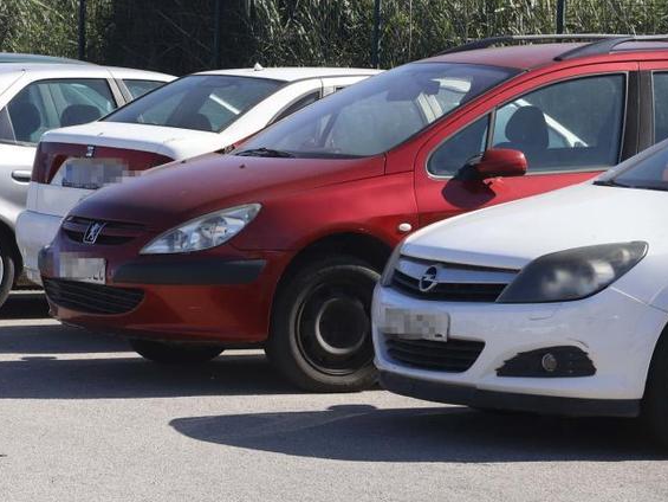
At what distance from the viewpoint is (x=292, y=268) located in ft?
41.5

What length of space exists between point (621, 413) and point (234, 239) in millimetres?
2726

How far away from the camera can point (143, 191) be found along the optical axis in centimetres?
1317

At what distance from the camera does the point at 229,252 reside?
12.4 m

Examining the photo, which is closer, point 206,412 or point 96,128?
point 206,412

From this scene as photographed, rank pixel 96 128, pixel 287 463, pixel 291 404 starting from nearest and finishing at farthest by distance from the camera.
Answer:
pixel 287 463
pixel 291 404
pixel 96 128

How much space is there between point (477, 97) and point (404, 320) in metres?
2.49

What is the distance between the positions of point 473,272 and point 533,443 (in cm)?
83

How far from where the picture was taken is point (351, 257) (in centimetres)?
1278

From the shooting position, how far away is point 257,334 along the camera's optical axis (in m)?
12.6

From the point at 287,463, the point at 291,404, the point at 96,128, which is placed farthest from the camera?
the point at 96,128

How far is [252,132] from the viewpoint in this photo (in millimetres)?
15497

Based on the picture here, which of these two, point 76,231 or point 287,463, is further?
point 76,231

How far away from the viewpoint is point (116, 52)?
103ft

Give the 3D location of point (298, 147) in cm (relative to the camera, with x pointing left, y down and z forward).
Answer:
(18, -54, 1377)

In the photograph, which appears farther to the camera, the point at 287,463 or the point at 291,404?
the point at 291,404

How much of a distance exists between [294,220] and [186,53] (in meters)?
17.5

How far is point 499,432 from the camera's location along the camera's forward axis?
37.4 ft

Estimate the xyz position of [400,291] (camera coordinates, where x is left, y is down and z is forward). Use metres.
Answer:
(-0.28, 0.17, 11.21)

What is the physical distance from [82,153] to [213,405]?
327cm

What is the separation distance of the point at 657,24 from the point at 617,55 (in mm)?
10144

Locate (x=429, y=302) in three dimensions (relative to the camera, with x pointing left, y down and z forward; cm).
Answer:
(-39, 21, 1084)

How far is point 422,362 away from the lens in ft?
36.0
